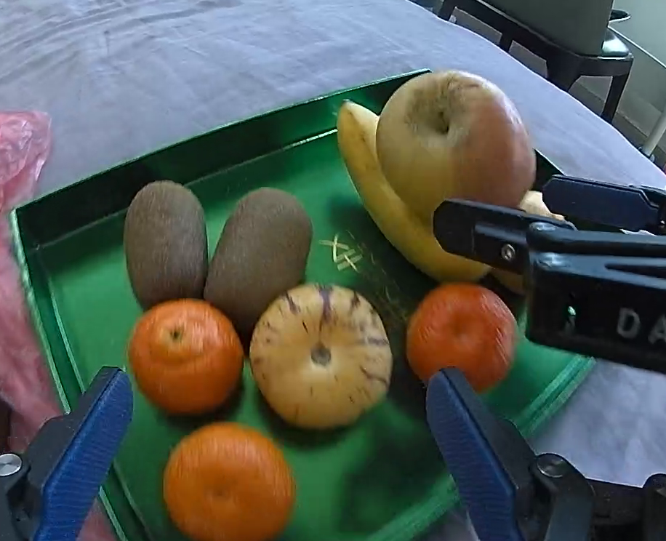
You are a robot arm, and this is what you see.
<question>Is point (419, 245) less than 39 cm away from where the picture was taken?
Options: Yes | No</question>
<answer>Yes</answer>
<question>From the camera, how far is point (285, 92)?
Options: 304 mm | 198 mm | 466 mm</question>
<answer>304 mm</answer>
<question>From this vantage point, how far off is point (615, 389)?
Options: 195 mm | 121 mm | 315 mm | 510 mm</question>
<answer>195 mm</answer>
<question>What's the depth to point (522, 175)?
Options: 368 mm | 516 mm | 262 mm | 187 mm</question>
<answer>187 mm</answer>
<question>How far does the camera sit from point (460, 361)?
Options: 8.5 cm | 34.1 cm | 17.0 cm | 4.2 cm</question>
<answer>17.0 cm</answer>
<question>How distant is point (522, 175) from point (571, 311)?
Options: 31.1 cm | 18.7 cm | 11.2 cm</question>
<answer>11.2 cm</answer>
